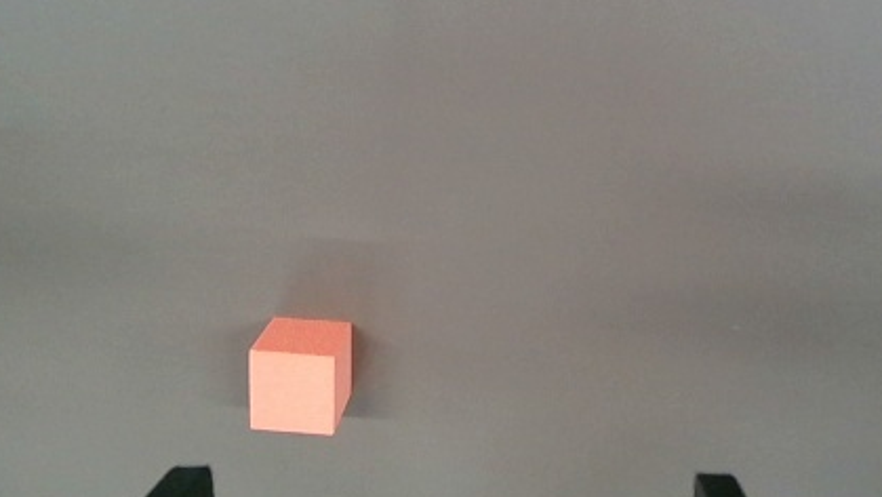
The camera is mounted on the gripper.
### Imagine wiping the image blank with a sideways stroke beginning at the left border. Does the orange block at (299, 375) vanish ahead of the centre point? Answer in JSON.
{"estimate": "yes"}

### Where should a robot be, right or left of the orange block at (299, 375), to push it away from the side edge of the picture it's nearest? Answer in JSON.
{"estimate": "left"}

